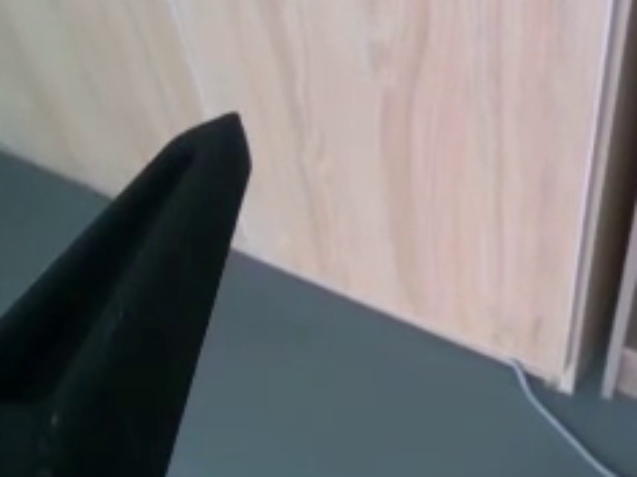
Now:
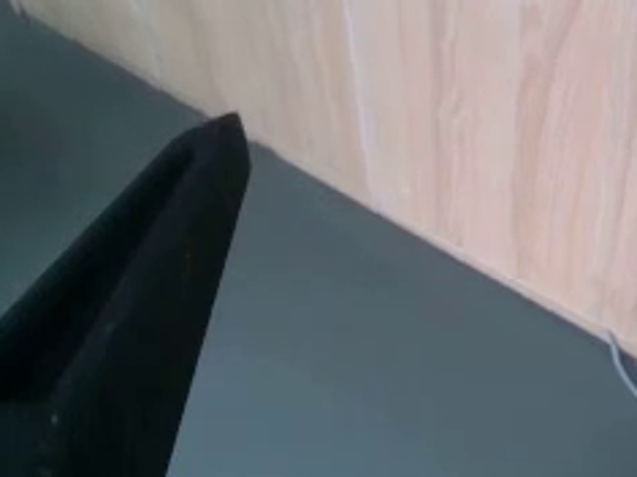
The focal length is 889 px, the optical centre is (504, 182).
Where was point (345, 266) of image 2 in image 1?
[232, 323]
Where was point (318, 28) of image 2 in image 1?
[164, 83]
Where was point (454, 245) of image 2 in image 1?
[342, 288]
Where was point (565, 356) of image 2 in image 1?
[470, 387]
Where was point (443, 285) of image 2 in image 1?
[337, 330]
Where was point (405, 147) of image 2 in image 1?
[275, 196]
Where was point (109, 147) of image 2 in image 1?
out of view
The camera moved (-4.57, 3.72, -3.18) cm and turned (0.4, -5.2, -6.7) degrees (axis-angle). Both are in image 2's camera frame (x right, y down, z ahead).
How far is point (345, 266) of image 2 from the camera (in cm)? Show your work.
In image 1: (232, 323)
Lens distortion: small
Without the rotation = (232, 323) rotated by (-0.4, 5.2, 6.7) degrees = (303, 299)
Parallax in x = 303 - 345 = -42 px
Pixels from centre = 303 - 504 = -201 px
Depth = (focal length · move right - pixels from centre · move ahead) / parallax = (889 · (-4.57) - (-201) · (-3.18)) / (-42) = (-4062.73 - 639.18) / (-42) = -4701.91 / (-42) = 112.0 cm
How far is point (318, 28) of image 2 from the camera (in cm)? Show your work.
In image 1: (164, 83)
Lens distortion: small
Without the rotation = (164, 83) rotated by (-0.4, 5.2, 6.7) degrees = (267, 59)
Parallax in x = 267 - 318 = -51 px
Pixels from centre = 267 - 504 = -237 px
Depth = (focal length · move right - pixels from centre · move ahead) / parallax = (889 · (-4.57) - (-237) · (-3.18)) / (-51) = (-4062.73 - 753.66) / (-51) = -4816.39 / (-51) = 94.4 cm
